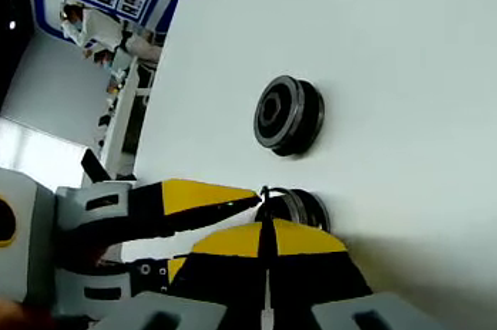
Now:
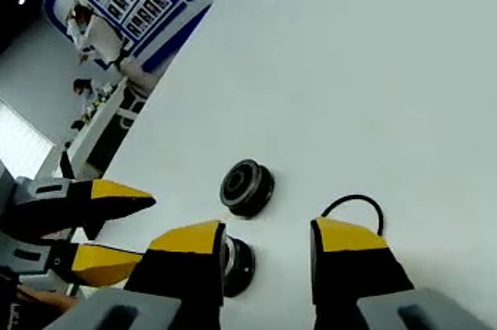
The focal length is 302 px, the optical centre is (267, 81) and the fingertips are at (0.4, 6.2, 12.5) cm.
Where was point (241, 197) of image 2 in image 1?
[283, 129]
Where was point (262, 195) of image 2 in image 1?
[312, 120]
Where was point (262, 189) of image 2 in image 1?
[310, 112]
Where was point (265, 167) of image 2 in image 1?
[306, 81]
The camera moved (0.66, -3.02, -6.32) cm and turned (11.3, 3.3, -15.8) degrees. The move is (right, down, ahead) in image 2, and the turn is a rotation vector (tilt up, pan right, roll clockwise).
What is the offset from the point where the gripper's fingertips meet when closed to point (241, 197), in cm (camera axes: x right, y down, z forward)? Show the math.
Match in image 1: (283, 129)
Lens distortion: small
Corrected for the turn = (283, 129) rotated by (-11.3, -3.3, 15.8) degrees = (243, 192)
Shift in y = 192 - 197 = -5 px, too small to triangulate
Estimated depth ≈ 20.5 cm
Right of the camera ≈ -1.9 cm
Down from the camera ≈ 8.3 cm
Offset = (right, down, depth) - fingertips = (-1.9, 8.3, 20.5) - (0.4, 6.2, 12.5) = (-2.3, 2.1, 8.0) cm
If I closed now, would that point be between the fingertips? no
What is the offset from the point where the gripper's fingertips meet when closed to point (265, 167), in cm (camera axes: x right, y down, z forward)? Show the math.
Match in image 1: (306, 81)
Lens distortion: too large to triangulate
Estimated depth ≈ 22.5 cm
Right of the camera ≈ -0.2 cm
Down from the camera ≈ 6.6 cm
Offset = (right, down, depth) - fingertips = (-0.2, 6.6, 22.5) - (0.4, 6.2, 12.5) = (-0.6, 0.4, 10.0) cm
If I closed now, would that point be between the fingertips? no
